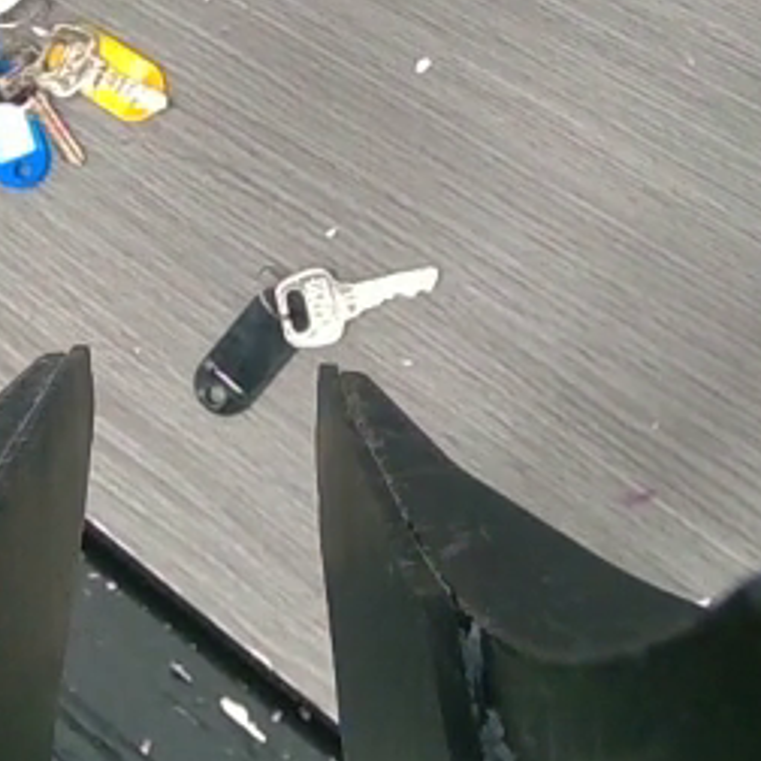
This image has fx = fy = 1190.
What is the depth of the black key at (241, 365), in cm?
39.7
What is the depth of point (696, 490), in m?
0.346
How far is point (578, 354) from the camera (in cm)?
36.1
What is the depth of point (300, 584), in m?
0.379
